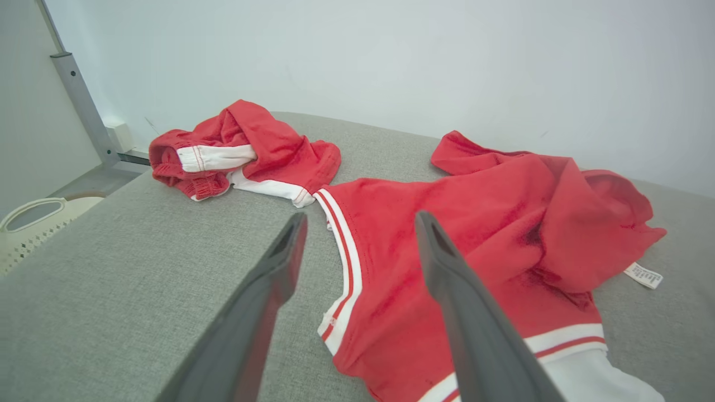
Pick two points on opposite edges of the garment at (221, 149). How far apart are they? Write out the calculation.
Real span ~ 20.9 cm
Edges: (150, 145), (340, 158)
Span in the image = sqrt((340 - 150)**2 + (158 - 145)**2) = 190 px
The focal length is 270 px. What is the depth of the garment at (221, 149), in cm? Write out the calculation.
Distance = focal length * real span / span in the image = 270 * 20.9 / 190 = 29.7 cm
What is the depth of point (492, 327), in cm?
6.8
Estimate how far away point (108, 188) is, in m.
0.80
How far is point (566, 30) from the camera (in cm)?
47.9
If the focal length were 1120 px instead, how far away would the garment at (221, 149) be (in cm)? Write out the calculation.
Distance = focal length * real span / span in the image = 1120 * 20.9 / 190 = 123.2 cm
